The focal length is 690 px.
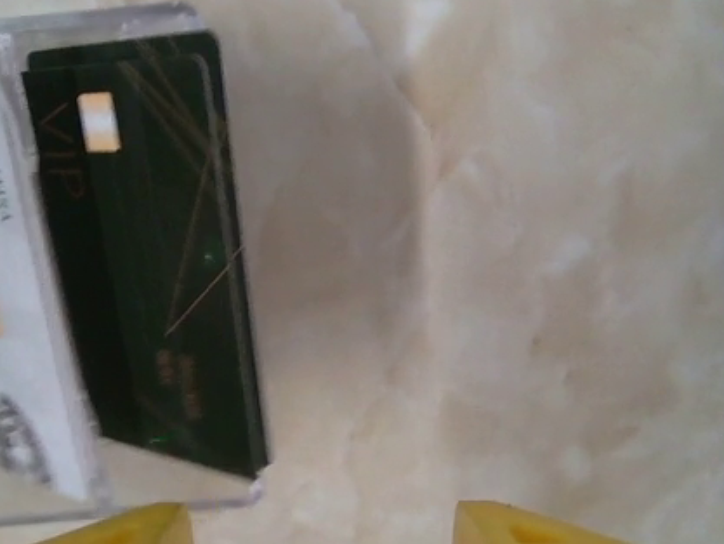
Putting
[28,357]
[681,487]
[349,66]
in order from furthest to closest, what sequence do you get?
[681,487] → [349,66] → [28,357]

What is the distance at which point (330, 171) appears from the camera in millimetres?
194

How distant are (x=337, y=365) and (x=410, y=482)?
0.172 feet

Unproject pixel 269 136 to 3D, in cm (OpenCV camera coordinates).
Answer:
(-2.5, -3.7, 18.7)

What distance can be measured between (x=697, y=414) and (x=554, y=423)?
0.189 feet

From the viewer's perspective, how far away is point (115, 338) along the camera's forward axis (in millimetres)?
144

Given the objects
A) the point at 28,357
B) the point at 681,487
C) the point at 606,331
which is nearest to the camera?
the point at 28,357

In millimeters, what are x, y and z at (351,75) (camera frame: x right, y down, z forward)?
(-3, -54, 188)

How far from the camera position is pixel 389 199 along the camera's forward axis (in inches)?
7.91

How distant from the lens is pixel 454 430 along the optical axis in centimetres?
23.1

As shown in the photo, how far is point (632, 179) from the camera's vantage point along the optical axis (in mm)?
220

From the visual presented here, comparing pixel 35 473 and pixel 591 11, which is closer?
pixel 35 473

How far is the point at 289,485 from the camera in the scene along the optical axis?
22.1 cm

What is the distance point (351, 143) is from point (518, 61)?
0.054 m

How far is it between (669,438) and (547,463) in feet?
0.159

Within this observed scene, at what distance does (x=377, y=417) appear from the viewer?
222 millimetres

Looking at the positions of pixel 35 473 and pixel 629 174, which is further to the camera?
pixel 629 174

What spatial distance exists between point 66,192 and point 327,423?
11.4cm

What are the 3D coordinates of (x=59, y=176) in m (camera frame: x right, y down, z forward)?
(-0.063, -0.020, 0.138)

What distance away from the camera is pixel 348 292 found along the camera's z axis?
20.6 centimetres

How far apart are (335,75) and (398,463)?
126 millimetres

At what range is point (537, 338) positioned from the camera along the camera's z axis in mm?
228

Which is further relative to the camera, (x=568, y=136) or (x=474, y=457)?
(x=474, y=457)
